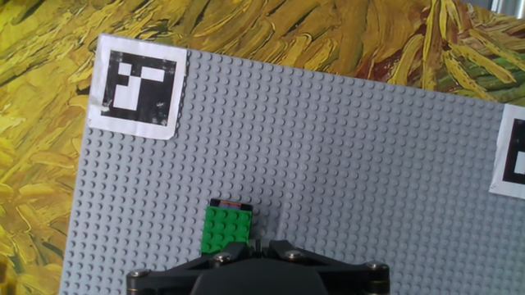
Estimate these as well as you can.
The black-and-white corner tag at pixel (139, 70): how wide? 6.7 cm
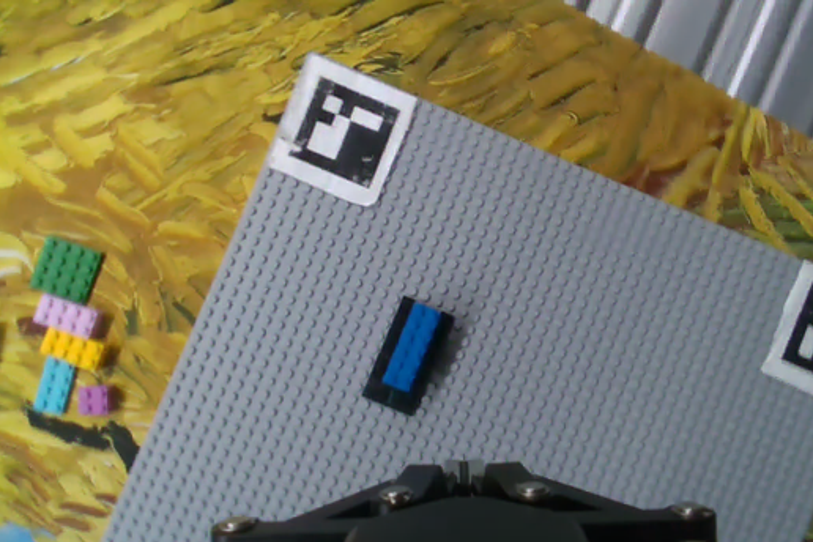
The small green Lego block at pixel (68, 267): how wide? 3.3 cm
